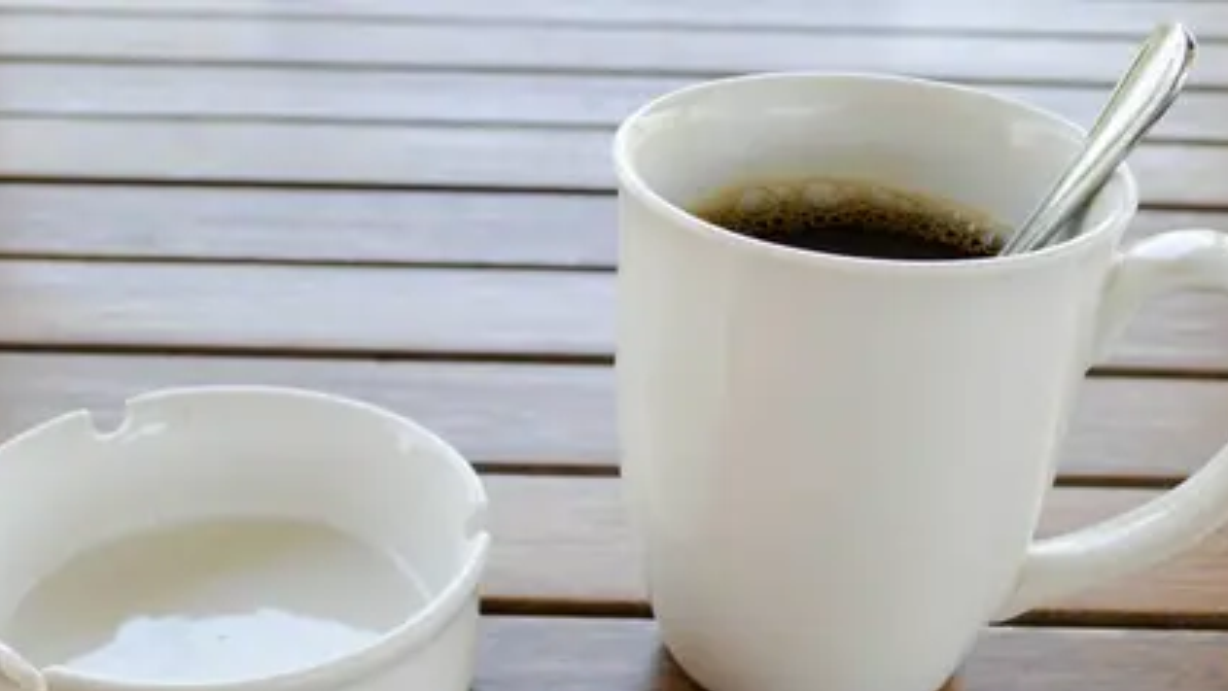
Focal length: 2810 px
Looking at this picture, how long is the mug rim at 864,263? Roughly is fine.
approx. 8 cm
